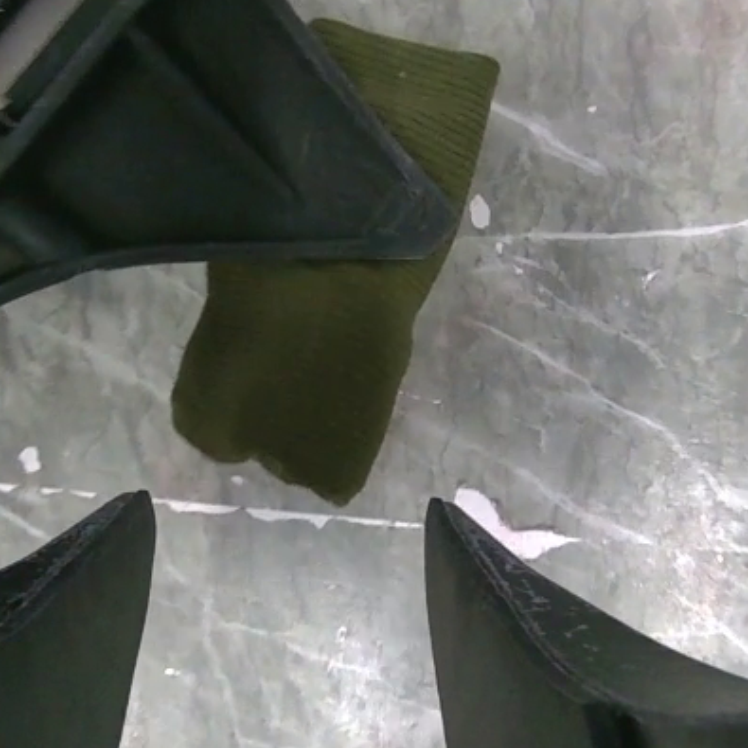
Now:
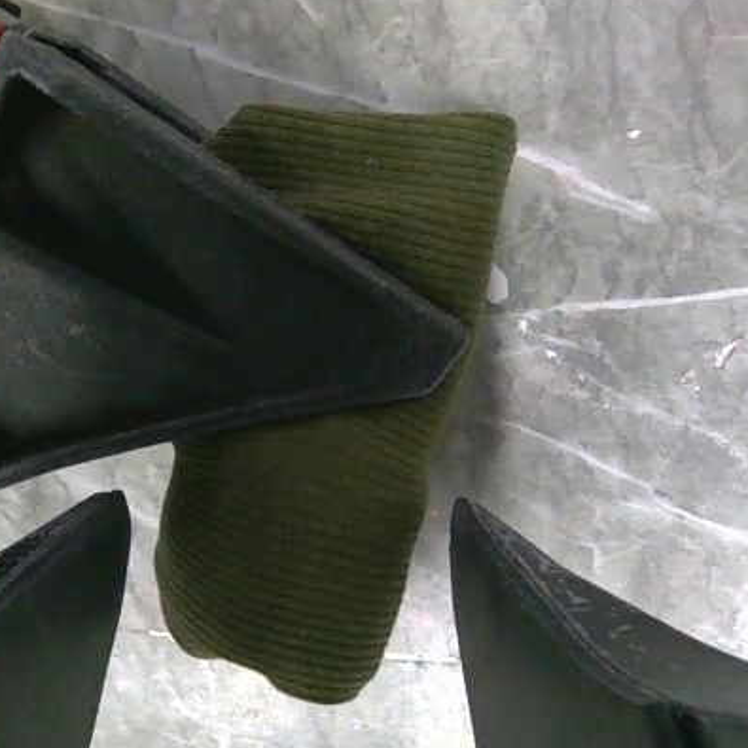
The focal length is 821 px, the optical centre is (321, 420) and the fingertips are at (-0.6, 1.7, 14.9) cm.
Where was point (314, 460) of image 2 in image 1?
[332, 298]
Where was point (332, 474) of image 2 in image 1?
[344, 310]
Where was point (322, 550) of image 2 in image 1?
[328, 372]
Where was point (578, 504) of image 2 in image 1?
[531, 393]
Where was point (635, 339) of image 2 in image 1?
[583, 264]
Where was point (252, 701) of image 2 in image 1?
[239, 564]
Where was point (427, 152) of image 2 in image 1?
[442, 75]
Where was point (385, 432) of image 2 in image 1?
[389, 286]
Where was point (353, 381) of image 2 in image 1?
[374, 237]
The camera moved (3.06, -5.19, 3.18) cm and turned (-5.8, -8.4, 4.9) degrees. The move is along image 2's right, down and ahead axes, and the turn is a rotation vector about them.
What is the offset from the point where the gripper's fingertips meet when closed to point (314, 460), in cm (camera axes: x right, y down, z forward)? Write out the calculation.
Same point in image 1: (332, 298)
Lens distortion: small
With the camera's turn undone = (332, 298) rotated by (5.8, 8.4, -4.9) degrees = (440, 204)
Shift in y = 204 - 460 = -256 px
Pixels from centre = 204 - 420 = -216 px
Depth = (focal length × move down - pixels from centre × move ahead) / shift = (821 × (-5.19) - (-216) × 3.18) / (-256) = (-4260.99 - (-686.88)) / (-256) = -3574.11 / (-256) = 14.0 cm
Right of the camera = (x - centre x) × depth / focal length = (314 - 321) × 14.0 / 821 = -0.1 cm
Down from the camera = (y - centre y) × depth / focal length = (460 - 420) × 14.0 / 821 = 0.7 cm
Offset = (right, down, depth) - fingertips = (-0.1, 0.7, 14.0) - (-0.6, 1.7, 14.9) = (0.5, -1.0, -0.9) cm
Would the fingertips close on that exact spot? maybe
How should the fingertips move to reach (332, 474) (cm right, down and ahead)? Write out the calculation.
Same point in image 1: (344, 310)
Lens distortion: small
With the camera's turn undone = (344, 310) rotated by (5.8, 8.4, -4.9) degrees = (454, 215)
Shift in y = 215 - 474 = -259 px
Pixels from centre = 215 - 420 = -205 px
Depth = (focal length × move down - pixels from centre × move ahead) / shift = (821 × (-5.19) - (-205) × 3.18) / (-259) = (-4260.99 - (-651.9)) / (-259) = -3609.09 / (-259) = 13.9 cm
Right of the camera = (x - centre x) × depth / focal length = (332 - 321) × 13.9 / 821 = 0.2 cm
Down from the camera = (y - centre y) × depth / focal length = (474 - 420) × 13.9 / 821 = 0.9 cm
Offset = (right, down, depth) - fingertips = (0.2, 0.9, 13.9) - (-0.6, 1.7, 14.9) = (0.8, -0.8, -1.0) cm
Would the fingertips close on that exact spot? maybe
